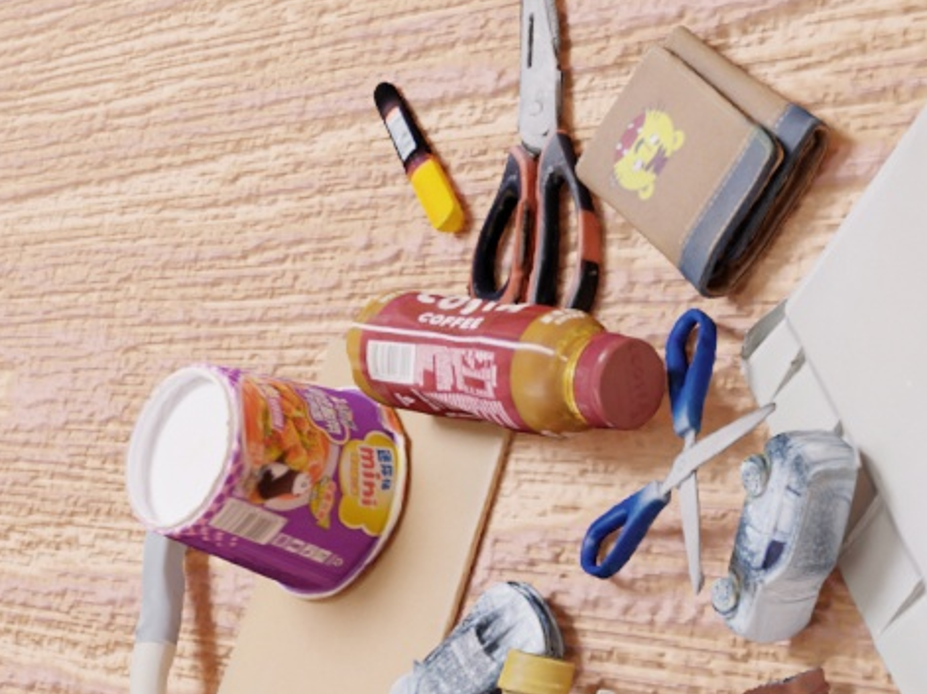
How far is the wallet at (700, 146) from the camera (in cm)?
80.4
